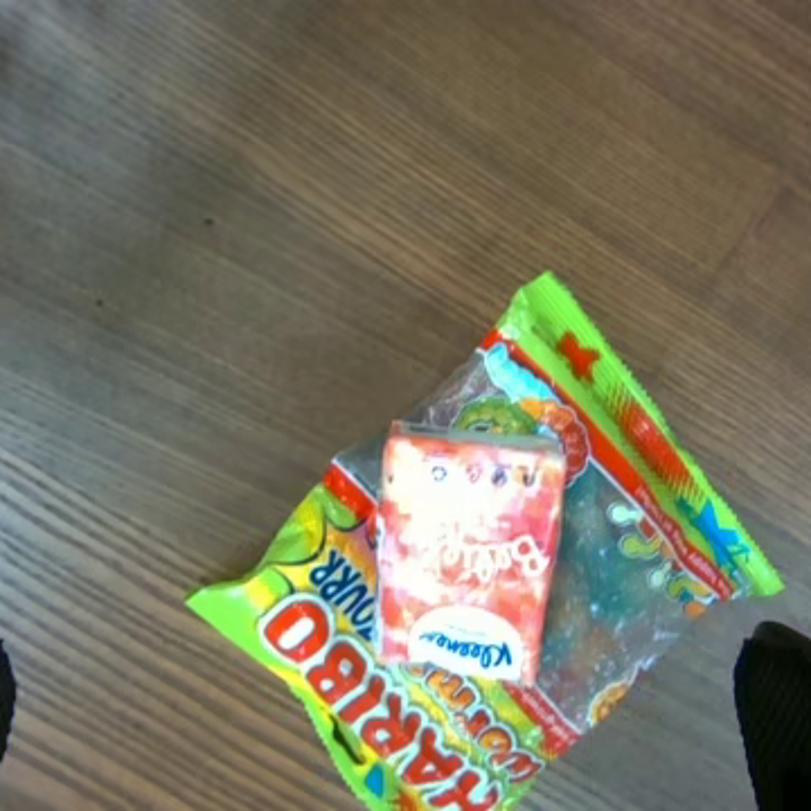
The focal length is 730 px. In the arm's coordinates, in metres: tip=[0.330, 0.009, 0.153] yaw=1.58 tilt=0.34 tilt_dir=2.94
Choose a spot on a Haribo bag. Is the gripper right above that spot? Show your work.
Haribo bag: pixel (444, 740)
Where the gripper would land: (343, 442)
Error right in the picture ≈ 0.033 m
Error up in the picture ≈ -0.098 m
Picture right, in the arm's axes = (cos(yaw), sin(yaw)) = (cos(1.58), sin(1.58)) = (-0.009, 1.000)
Picture up, in the arm's axes = (-sin(yaw), cos(yaw)) = (-1.000, -0.009)
Move = error right · picture right + error up · picture up = 0.033 · (-0.009, 1.000) + (-0.098) · (-1.000, -0.009) = (0.098, 0.034) m
Target = tip + move = (0.330, 0.009) + (0.098, 0.034) = (0.428, 0.043) m
Distance to move = √(0.098² + 0.034²) = 0.104 m
Lined up (within 0.02 m)? 0.104 ≥ 0.02, so no
